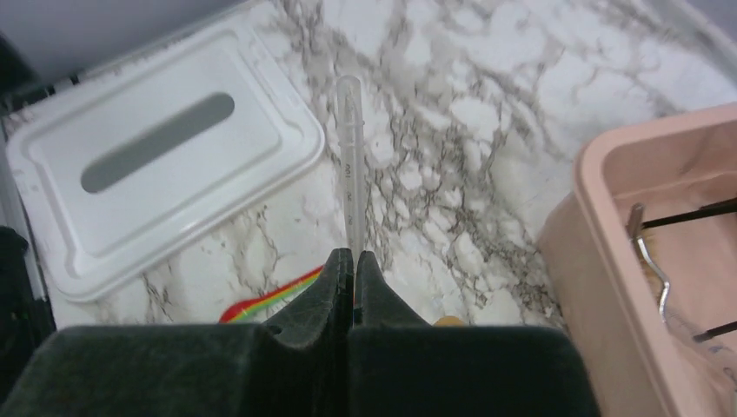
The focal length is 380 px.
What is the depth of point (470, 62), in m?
0.411
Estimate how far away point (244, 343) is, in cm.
3.3
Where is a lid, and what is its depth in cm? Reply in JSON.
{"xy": [157, 147], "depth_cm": 38.0}
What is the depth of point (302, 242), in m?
0.358
